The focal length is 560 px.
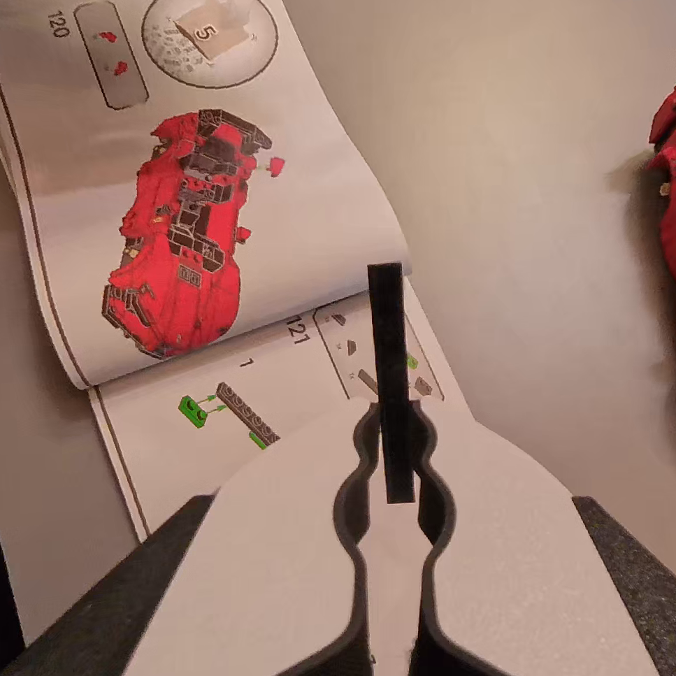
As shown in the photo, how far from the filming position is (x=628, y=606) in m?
0.066

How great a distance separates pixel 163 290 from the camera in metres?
0.209

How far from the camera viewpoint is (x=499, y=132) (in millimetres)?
262

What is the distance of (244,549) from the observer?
0.267 feet

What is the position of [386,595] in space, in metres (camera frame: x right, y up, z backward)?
(0.017, -0.090, -0.182)

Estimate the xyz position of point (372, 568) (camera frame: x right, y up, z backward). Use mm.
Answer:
(13, -82, -186)

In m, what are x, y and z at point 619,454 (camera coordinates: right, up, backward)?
(0.109, -0.045, -0.200)

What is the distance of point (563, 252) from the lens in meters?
0.237

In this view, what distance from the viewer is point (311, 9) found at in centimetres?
29.0

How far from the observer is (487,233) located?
0.792ft

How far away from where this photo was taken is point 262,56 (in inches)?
10.84

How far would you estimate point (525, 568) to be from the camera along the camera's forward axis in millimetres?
74
